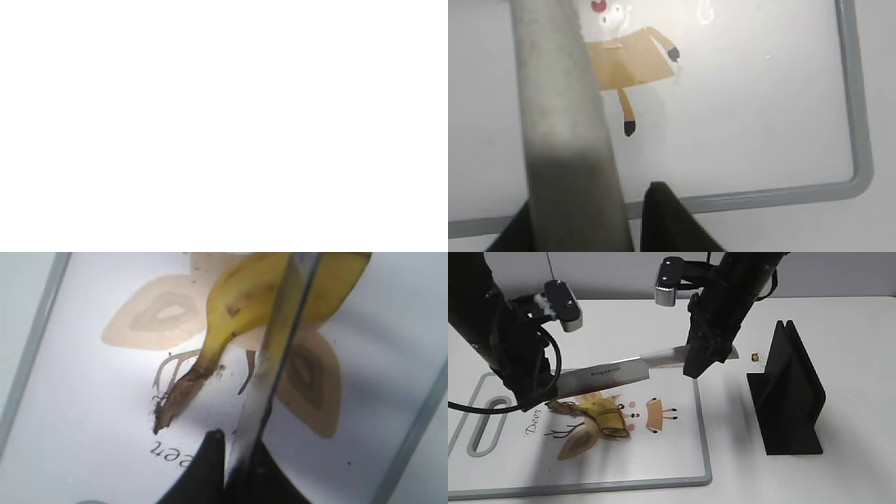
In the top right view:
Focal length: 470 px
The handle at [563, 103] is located 4.5 centimetres from the end effector's fingertips.
